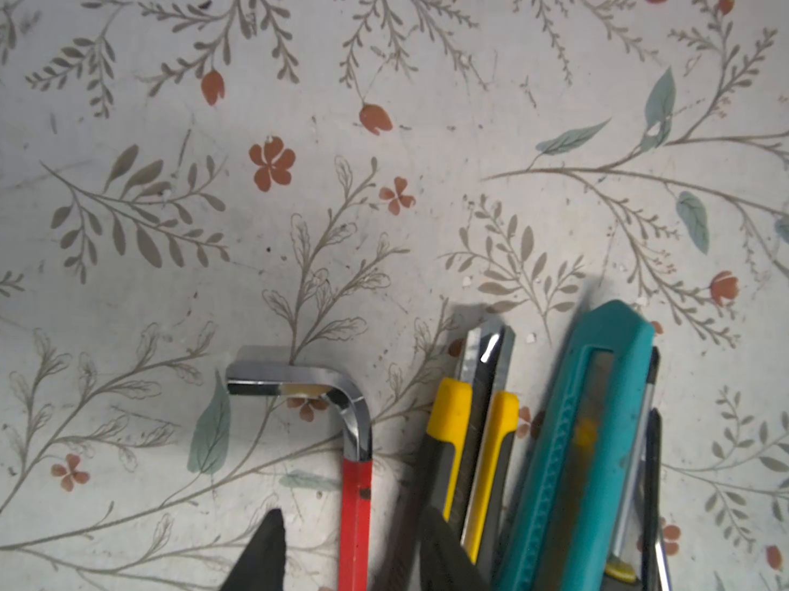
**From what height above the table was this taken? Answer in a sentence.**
The camera is at 5.2 inches.

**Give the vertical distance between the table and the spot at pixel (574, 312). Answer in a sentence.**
It's 0.0 inches up.

